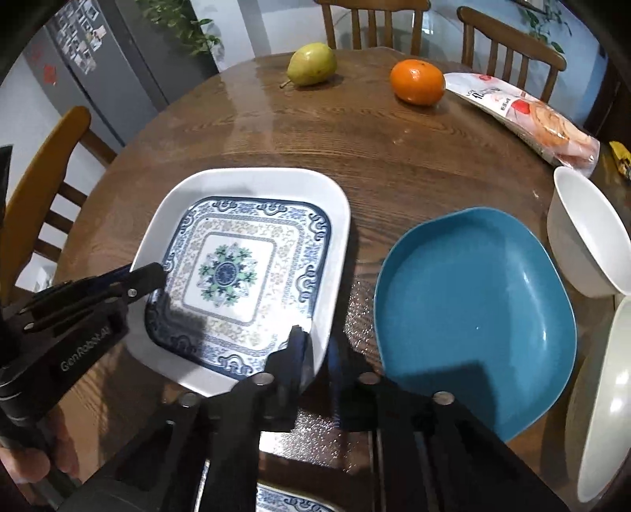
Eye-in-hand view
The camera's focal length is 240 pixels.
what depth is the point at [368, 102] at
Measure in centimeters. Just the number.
21.1
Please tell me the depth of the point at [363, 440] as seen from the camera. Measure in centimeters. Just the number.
10.4
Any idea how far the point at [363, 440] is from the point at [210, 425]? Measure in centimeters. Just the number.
8.3
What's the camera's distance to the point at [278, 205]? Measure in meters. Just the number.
0.163
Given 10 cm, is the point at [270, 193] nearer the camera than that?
no
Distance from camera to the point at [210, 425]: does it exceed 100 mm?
no
